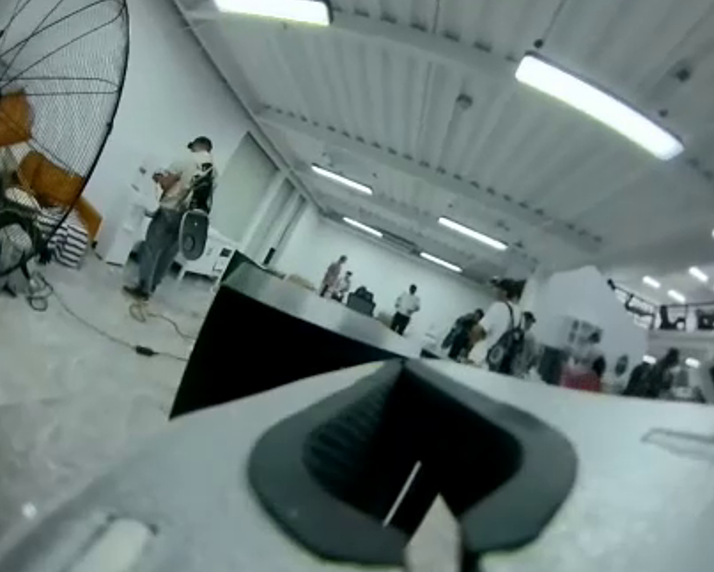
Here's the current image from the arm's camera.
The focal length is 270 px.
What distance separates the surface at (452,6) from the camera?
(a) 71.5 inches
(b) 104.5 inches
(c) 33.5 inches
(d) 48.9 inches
(d)
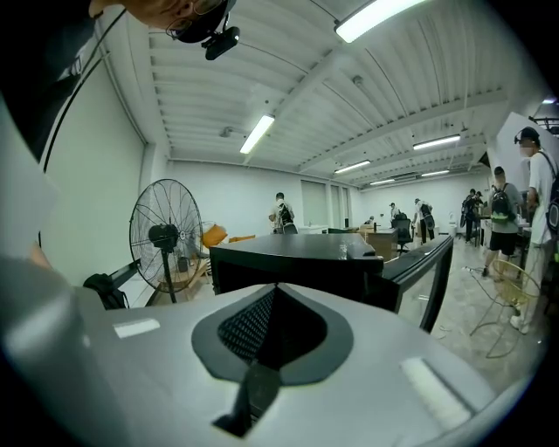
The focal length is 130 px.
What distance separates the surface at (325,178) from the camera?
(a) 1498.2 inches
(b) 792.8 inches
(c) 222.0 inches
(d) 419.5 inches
(c)
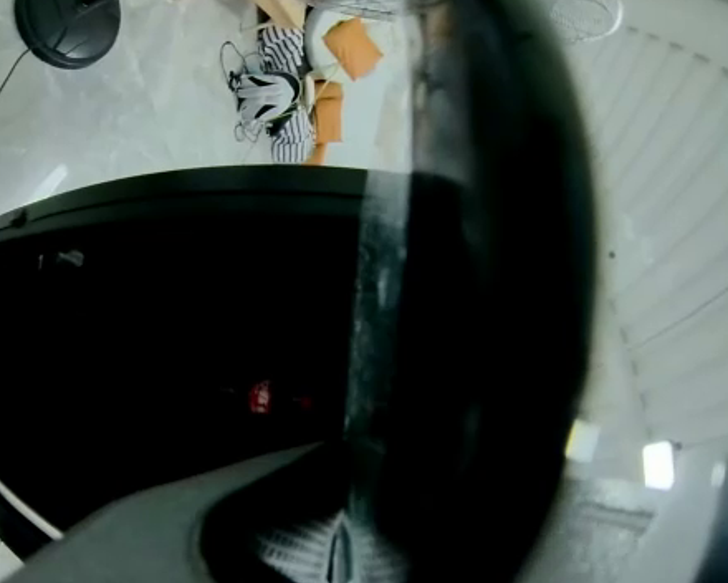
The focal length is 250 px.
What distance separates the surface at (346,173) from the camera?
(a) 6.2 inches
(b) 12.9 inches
(a)
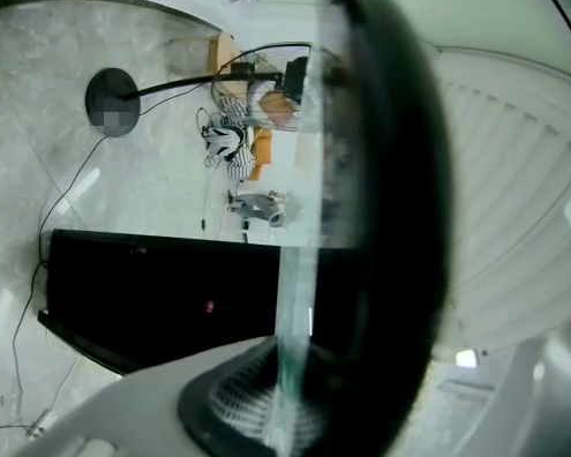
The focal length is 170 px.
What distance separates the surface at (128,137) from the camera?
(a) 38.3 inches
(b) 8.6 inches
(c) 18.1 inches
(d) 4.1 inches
(a)
